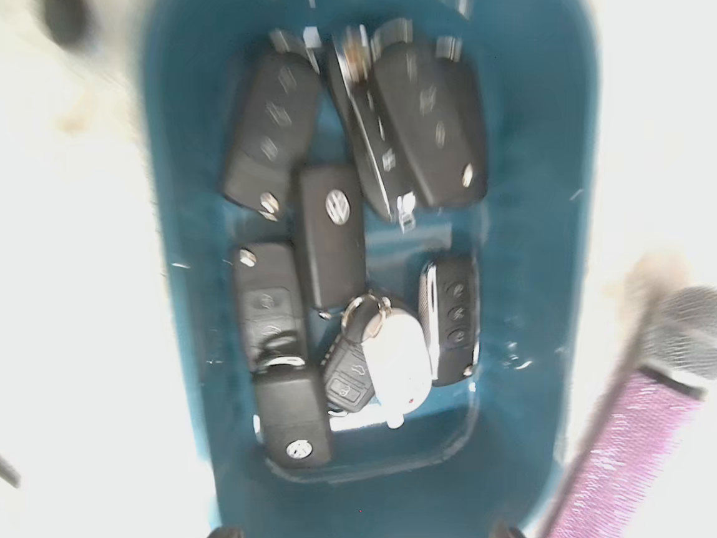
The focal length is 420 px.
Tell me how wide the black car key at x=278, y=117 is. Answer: Probably around 31 mm.
